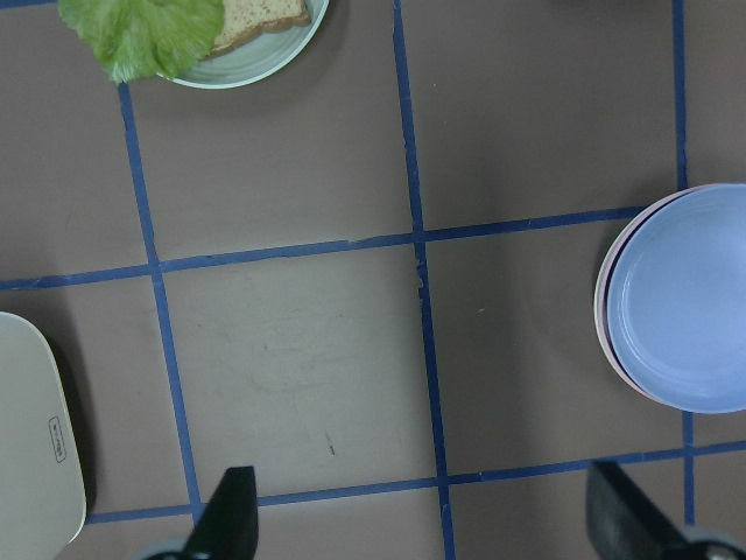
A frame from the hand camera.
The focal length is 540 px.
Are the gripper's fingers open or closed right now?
Open
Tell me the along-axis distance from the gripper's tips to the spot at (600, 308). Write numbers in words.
thirty-two centimetres
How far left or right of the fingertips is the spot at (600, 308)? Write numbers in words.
right: eighteen centimetres
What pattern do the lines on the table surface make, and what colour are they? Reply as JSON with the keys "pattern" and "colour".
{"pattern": "grid", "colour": "blue"}
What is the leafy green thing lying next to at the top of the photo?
A slice of bread
